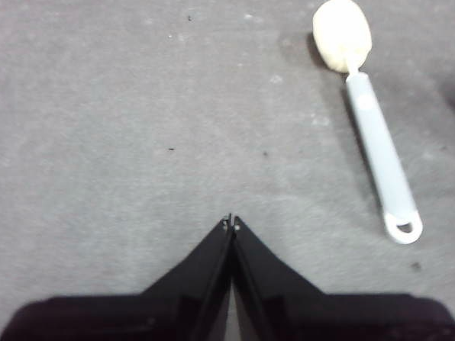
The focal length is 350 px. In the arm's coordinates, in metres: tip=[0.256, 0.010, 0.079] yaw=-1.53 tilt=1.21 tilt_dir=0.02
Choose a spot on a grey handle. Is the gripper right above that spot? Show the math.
Grey handle: at (401, 211)
Going straight down, the gripper lands at: (222, 313)
Gap right in the image ~ 0.111 m
Gap up in the image ~ 0.061 m
Image right, in the arm's axes = (cos(yaw), sin(yaw)) = (cos(-1.53), sin(-1.53)) = (0.041, -0.999)
Image up, in the arm's axes = (-sin(yaw), cos(yaw)) = (0.999, 0.041)
Move = gap right * image right + gap up * image up = 0.111 * (0.041, -0.999) + 0.061 * (0.999, 0.041) = (0.065, -0.108) m
Goal = tip + move = (0.256, 0.010) + (0.065, -0.108) = (0.321, -0.098) m
Length of the move = sqrt(0.065**2 + (-0.108)**2) = 0.126 m
Lined up (within 0.02 m)? 0.126 >= 0.02, so no
